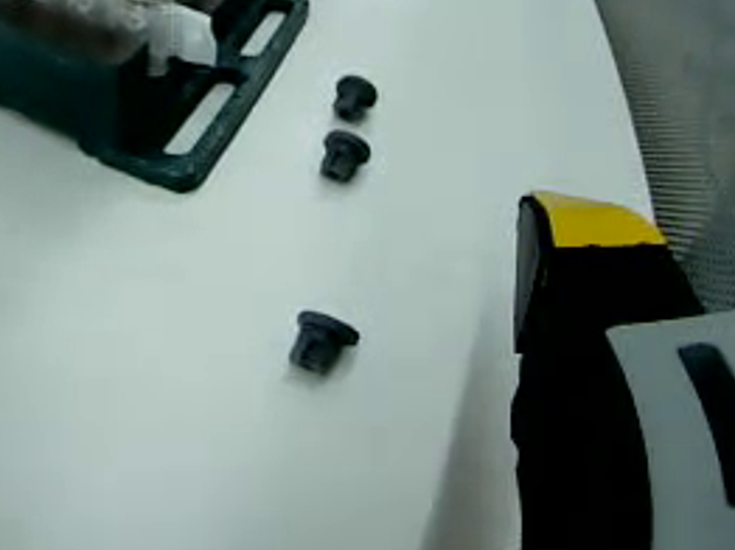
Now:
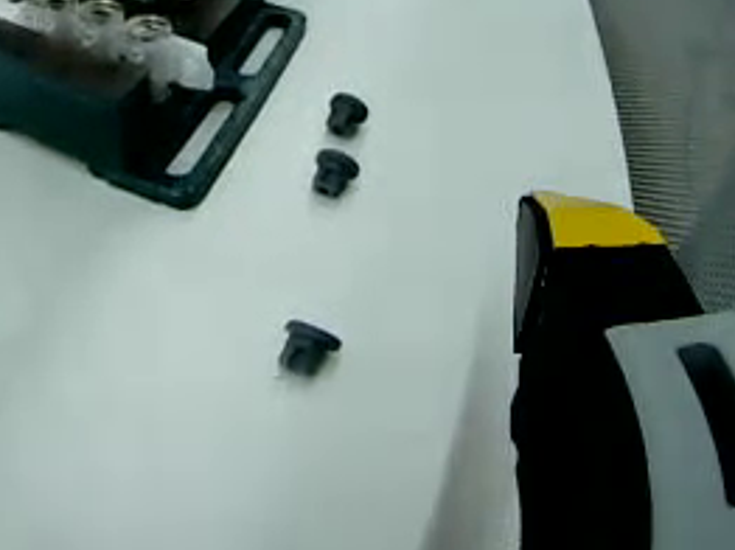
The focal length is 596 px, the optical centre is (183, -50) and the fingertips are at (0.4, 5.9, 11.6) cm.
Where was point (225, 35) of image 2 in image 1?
[226, 15]
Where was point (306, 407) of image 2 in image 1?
[320, 402]
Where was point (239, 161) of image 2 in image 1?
[242, 142]
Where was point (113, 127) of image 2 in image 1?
[109, 99]
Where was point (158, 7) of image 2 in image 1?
out of view
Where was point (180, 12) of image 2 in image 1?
out of view
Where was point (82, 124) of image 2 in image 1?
[76, 94]
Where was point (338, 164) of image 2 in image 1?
[347, 146]
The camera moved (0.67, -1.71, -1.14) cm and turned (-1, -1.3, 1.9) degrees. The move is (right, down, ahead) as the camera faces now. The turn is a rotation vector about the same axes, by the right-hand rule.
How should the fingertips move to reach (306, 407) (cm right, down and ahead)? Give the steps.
Same point in image 1: (320, 402)
Lens distortion: too large to triangulate
Estimated depth ≈ 13.5 cm
Right of the camera ≈ 3.6 cm
Down from the camera ≈ 13.5 cm
From the fingertips = (right, down, depth) − fingertips = (3.6, 13.5, 13.5) − (0.4, 5.9, 11.6) = (3.2, 7.6, 1.9) cm
Would the fingertips close on that exact spot? no
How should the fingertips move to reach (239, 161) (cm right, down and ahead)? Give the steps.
Same point in image 1: (242, 142)
Lens distortion: too large to triangulate
Estimated depth ≈ 23.4 cm
Right of the camera ≈ 2.3 cm
Down from the camera ≈ 8.7 cm
From the fingertips = (right, down, depth) − fingertips = (2.3, 8.7, 23.4) − (0.4, 5.9, 11.6) = (1.9, 2.8, 11.8) cm
Would the fingertips close on that exact spot? no
